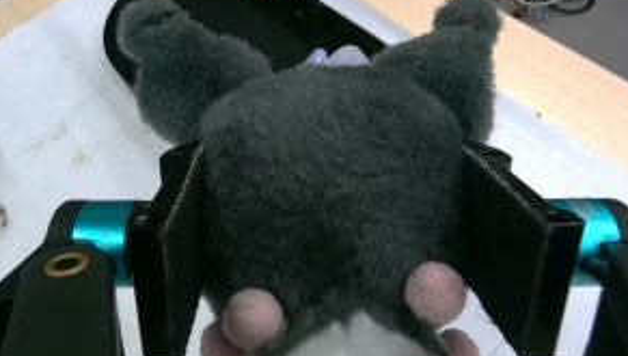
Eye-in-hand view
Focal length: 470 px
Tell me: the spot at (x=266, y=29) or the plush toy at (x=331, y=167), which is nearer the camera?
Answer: the plush toy at (x=331, y=167)
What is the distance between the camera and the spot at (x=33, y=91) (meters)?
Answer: 0.384 meters
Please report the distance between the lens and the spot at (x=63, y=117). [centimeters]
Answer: 36.9 centimeters
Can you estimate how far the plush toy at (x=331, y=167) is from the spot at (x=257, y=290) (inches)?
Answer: 1.0 inches
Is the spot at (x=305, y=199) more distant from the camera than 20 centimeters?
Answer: no
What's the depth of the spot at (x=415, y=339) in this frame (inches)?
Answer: 3.2 inches
